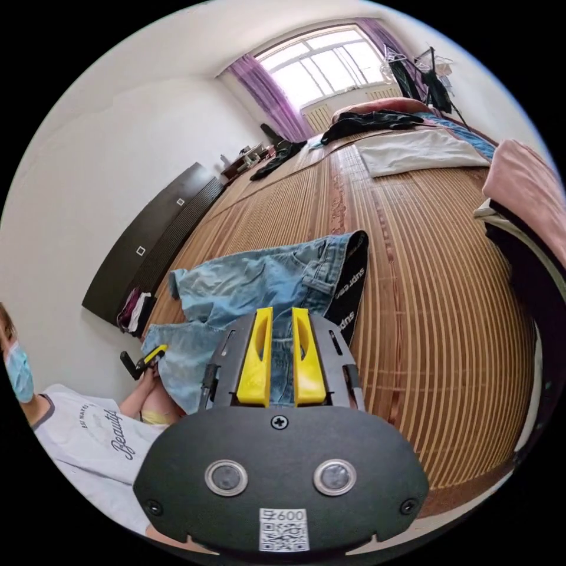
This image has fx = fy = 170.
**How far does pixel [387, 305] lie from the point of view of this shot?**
0.252 m

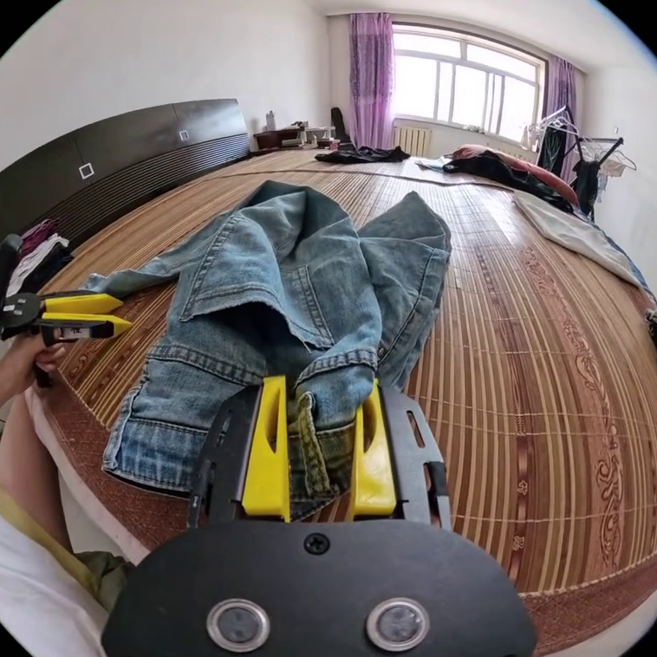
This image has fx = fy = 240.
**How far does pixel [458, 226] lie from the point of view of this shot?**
0.551 m

